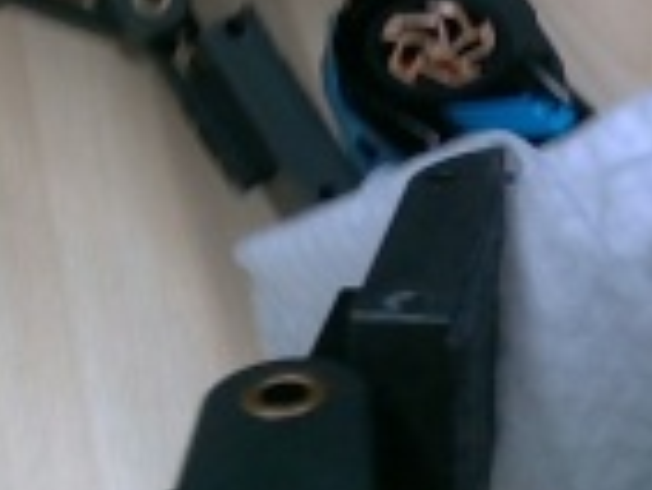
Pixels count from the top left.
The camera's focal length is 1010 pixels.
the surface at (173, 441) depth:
19 centimeters
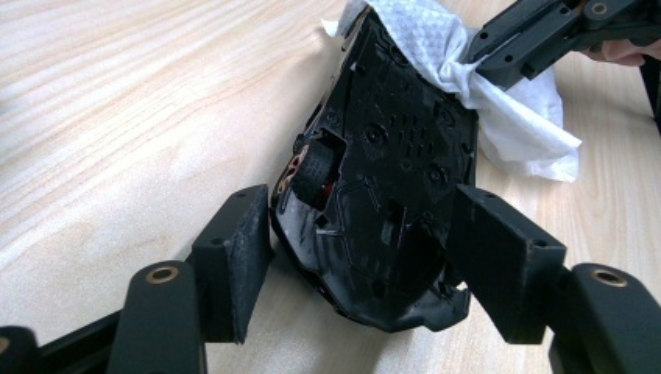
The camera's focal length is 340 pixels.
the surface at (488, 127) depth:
15 centimeters
